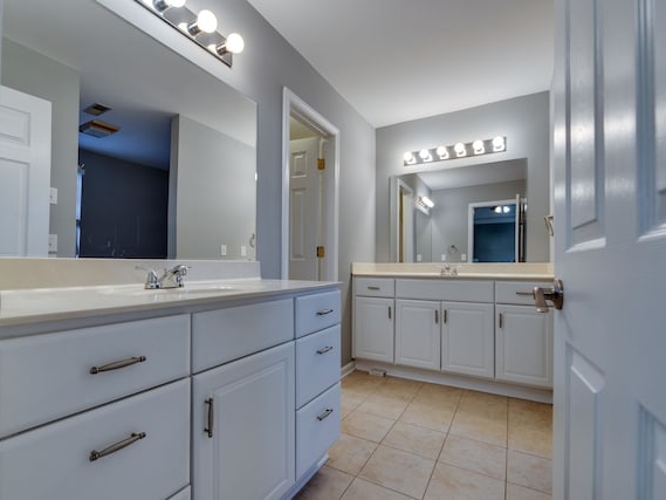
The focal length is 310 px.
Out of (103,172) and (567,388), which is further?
(103,172)

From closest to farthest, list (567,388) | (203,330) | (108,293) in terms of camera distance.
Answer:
(567,388) < (203,330) < (108,293)

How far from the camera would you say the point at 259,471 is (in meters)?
1.05

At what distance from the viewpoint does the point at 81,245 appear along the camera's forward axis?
1.15 meters

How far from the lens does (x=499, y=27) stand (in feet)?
6.15

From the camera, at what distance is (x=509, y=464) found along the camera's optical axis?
150cm

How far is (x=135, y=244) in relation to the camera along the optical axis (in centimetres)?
131

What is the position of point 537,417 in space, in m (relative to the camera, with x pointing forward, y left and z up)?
(1.96, -1.32, -1.08)

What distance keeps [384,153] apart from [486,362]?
2.18 m

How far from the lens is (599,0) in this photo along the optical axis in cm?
47

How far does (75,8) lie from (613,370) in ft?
5.77

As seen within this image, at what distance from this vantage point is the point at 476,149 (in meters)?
2.79

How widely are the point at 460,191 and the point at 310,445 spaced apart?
245cm

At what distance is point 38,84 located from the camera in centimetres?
105

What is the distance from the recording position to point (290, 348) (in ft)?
3.99

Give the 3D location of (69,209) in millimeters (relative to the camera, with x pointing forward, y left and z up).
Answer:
(1117, 895, 140)

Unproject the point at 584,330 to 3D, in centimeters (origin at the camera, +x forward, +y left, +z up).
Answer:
(53, -45, -14)

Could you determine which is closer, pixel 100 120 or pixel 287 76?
pixel 100 120

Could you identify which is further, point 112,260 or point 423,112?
point 423,112

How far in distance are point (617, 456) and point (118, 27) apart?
71.6 inches

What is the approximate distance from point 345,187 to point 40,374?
2425 millimetres

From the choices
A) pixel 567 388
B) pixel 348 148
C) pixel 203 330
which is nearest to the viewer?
pixel 567 388

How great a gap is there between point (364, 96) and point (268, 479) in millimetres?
2707
